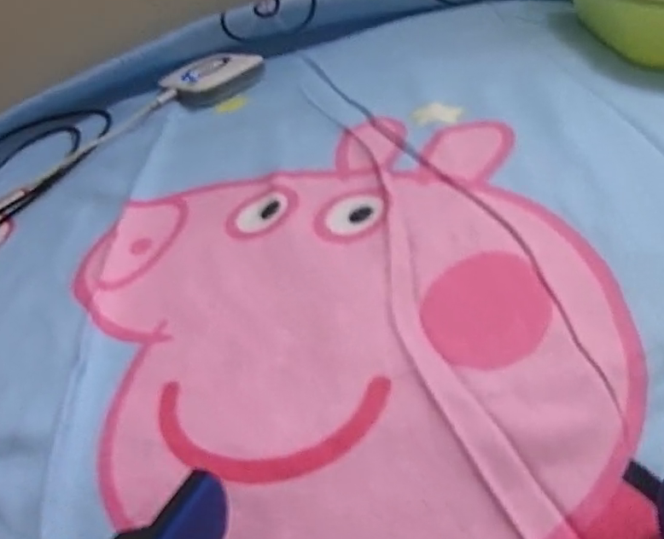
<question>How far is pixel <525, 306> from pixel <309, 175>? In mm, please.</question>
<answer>128 mm</answer>
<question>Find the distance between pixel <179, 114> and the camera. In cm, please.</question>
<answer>36.4 cm</answer>
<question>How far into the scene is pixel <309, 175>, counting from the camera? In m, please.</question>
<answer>0.247 m</answer>
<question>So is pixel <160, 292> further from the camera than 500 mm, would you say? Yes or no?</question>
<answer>no</answer>
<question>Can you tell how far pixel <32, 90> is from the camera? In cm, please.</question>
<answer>43.9 cm</answer>
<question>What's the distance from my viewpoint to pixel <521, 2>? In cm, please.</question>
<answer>38.4 cm</answer>
